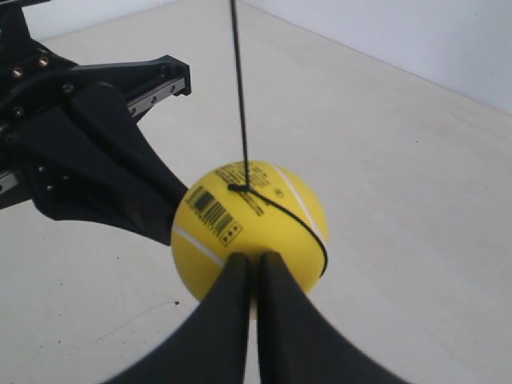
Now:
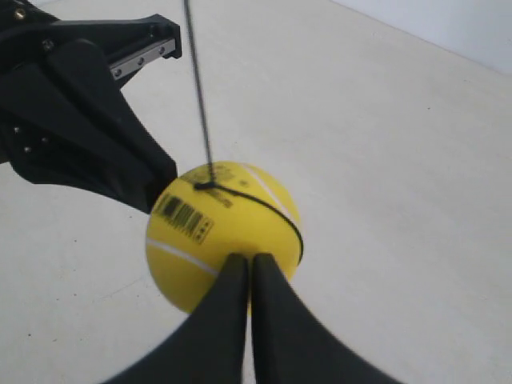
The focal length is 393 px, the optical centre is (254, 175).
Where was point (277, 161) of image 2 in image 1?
hidden
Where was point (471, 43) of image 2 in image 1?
[459, 75]
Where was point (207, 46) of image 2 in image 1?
[200, 80]
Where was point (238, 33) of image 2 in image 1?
[231, 67]
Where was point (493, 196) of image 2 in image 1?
[485, 230]
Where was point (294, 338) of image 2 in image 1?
on the gripper
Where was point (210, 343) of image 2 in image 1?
on the gripper
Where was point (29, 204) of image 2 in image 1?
[17, 244]
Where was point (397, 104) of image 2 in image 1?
[387, 136]
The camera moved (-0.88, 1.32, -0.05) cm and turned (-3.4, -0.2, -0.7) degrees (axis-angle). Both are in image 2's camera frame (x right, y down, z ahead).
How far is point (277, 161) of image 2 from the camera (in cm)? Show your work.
In image 1: hidden, so can't triangulate
Depth ≈ 45.6 cm
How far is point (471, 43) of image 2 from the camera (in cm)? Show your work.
In image 1: (459, 75)
Lens distortion: small
Corrected for the turn = (459, 75) rotated by (3.4, 0.2, 0.7) degrees = (466, 52)
Disparity in y = 52 − 43 = 9 px, too small to triangulate
Depth ≈ 57.6 cm
